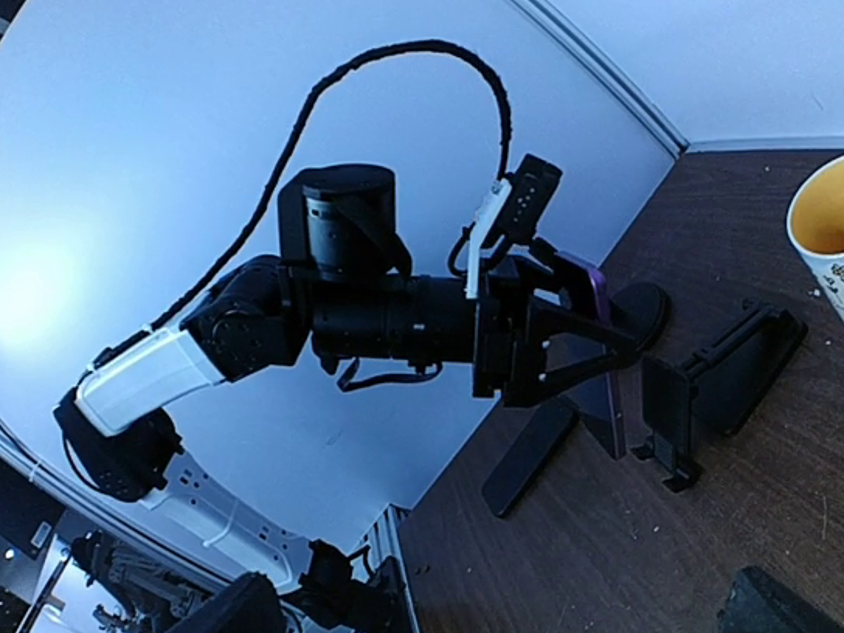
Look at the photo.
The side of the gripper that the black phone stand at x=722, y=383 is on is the right.
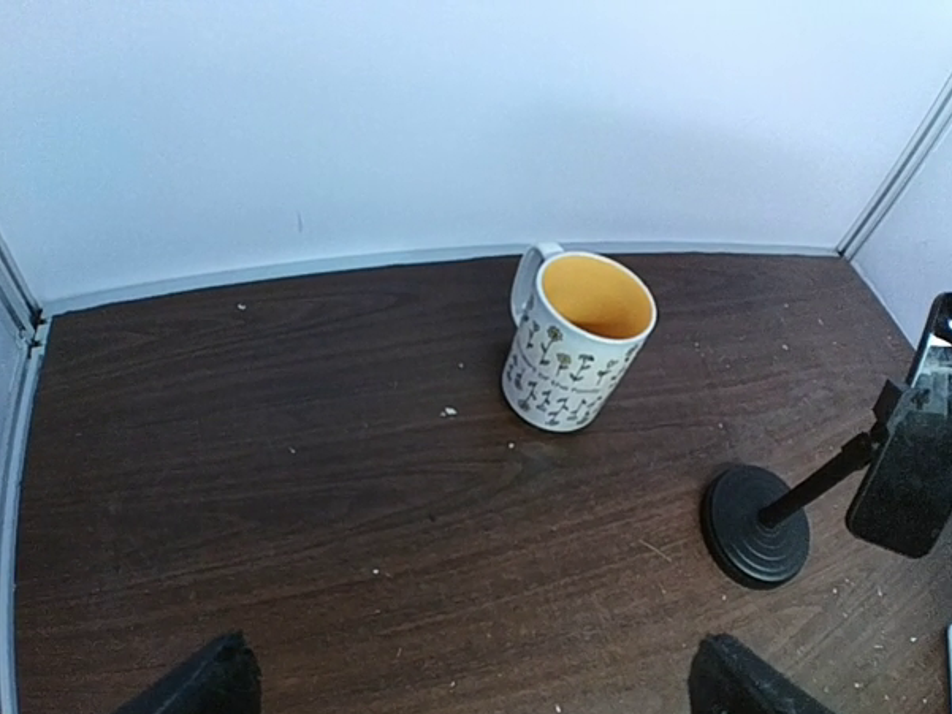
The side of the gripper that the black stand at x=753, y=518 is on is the right.
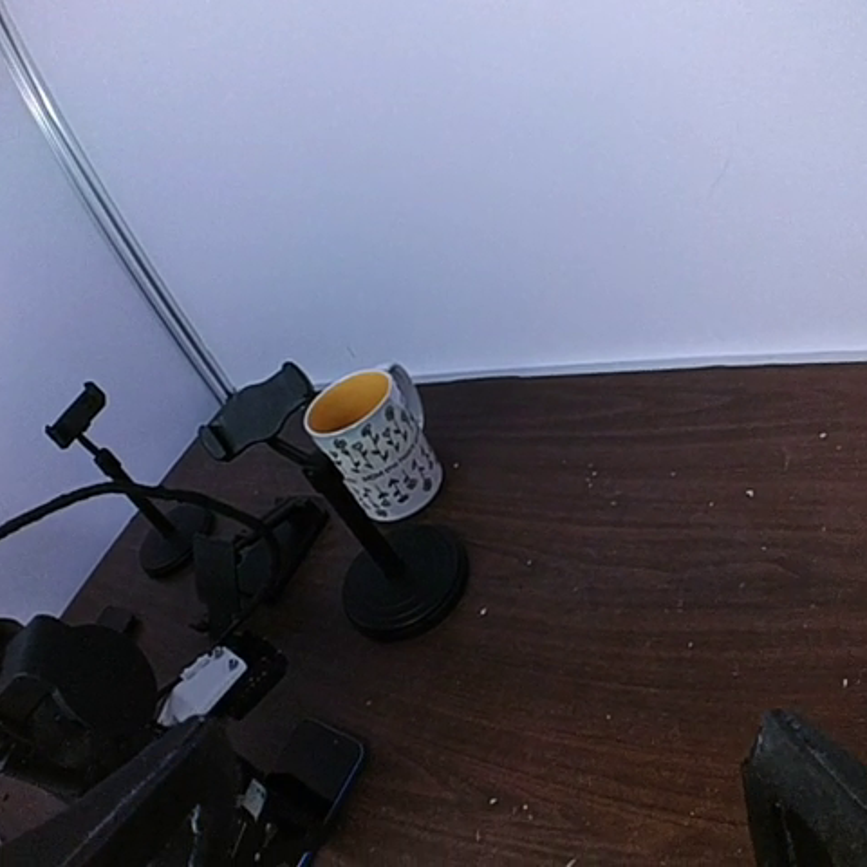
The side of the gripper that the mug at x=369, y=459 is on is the left.
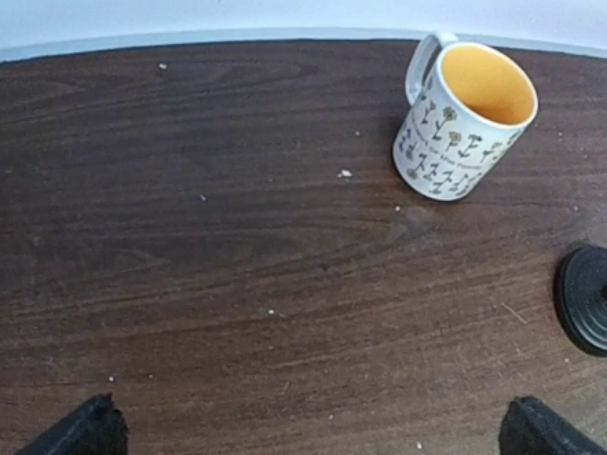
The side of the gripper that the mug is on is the right.
